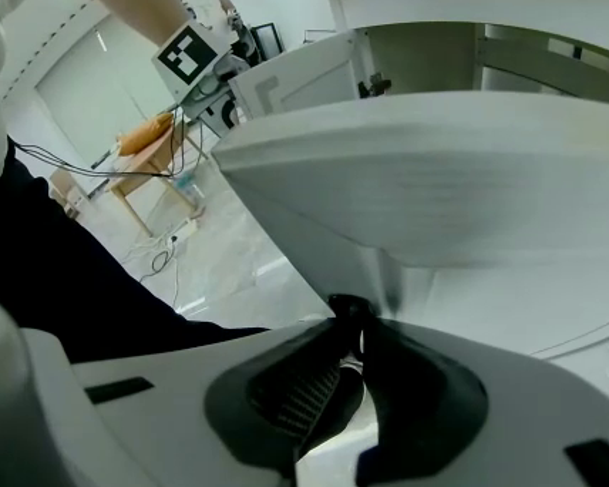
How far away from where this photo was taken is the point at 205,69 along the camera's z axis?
21.0 centimetres

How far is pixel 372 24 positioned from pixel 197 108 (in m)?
0.291

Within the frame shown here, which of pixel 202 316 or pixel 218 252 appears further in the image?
pixel 218 252

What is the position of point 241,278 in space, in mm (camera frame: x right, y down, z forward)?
(-268, 148, 930)

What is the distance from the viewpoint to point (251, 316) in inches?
31.81

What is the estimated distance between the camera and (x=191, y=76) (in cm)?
21.0

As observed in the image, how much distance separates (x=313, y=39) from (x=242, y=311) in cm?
117.8

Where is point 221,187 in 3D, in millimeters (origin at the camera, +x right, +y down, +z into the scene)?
(-587, -376, 1466)

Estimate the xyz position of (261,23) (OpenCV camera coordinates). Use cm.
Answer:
(-88.9, -336.7, 242.5)

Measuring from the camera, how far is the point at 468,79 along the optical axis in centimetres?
39.9

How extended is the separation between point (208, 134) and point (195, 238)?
6.444ft

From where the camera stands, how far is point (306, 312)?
0.741 metres

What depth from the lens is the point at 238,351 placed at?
0.271 feet

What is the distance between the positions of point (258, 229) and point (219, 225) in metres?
0.285

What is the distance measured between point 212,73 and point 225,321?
81.8cm

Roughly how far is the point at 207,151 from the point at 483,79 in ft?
7.693

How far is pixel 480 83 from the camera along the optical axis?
0.405m

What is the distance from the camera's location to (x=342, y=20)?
10.89 inches

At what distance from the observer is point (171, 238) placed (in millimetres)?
1242
